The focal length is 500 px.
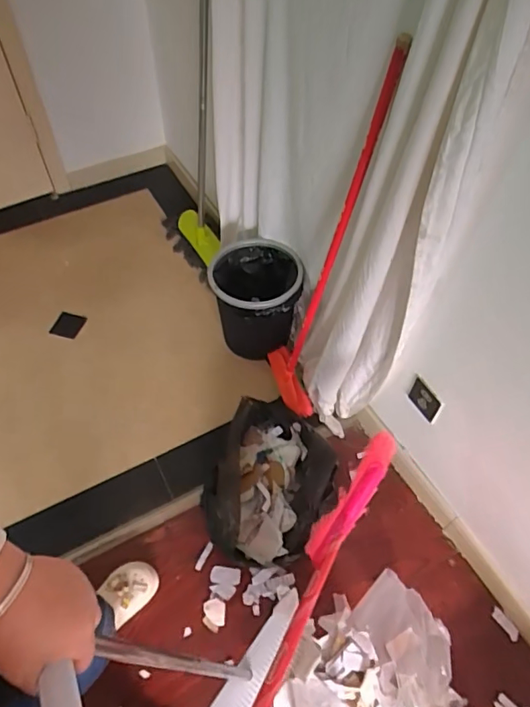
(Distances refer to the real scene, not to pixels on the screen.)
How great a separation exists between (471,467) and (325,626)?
515 mm

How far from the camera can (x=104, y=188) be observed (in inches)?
82.61

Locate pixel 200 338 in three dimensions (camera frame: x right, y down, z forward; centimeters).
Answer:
(-21.5, -5.1, 166.6)

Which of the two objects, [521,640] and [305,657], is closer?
[305,657]

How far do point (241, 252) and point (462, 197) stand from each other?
824 mm

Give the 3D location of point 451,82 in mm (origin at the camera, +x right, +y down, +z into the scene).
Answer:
(244, -356, 664)

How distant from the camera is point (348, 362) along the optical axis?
4.066 feet

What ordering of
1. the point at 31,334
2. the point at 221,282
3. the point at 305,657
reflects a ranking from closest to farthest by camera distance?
the point at 305,657 < the point at 221,282 < the point at 31,334

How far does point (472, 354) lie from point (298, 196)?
587 millimetres

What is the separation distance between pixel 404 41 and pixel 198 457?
1072 millimetres

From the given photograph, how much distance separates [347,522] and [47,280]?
4.302ft

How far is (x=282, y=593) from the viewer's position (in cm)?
120.6

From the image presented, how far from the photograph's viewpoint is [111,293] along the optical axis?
172.1 centimetres

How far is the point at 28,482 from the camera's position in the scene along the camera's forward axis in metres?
1.482

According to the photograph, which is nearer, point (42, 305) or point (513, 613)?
point (513, 613)

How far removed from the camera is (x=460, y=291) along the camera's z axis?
942mm

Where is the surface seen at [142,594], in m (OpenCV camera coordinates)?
(-0.283, 0.555, 1.148)

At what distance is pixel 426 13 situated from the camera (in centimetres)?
64.6

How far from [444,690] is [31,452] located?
4.101 ft

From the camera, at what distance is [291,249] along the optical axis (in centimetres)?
142.1

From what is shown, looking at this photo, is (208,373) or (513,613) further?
(208,373)

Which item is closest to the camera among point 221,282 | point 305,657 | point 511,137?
point 511,137

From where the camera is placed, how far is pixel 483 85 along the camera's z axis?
619mm
